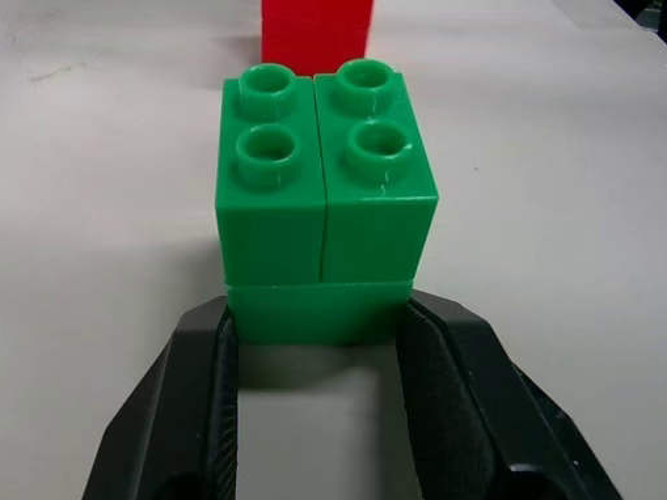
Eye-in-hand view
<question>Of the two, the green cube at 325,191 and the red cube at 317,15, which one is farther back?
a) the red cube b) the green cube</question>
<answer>a)</answer>
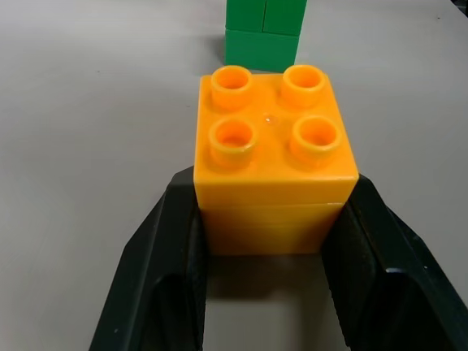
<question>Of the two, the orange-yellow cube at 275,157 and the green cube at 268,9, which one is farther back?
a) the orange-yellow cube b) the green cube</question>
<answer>b)</answer>
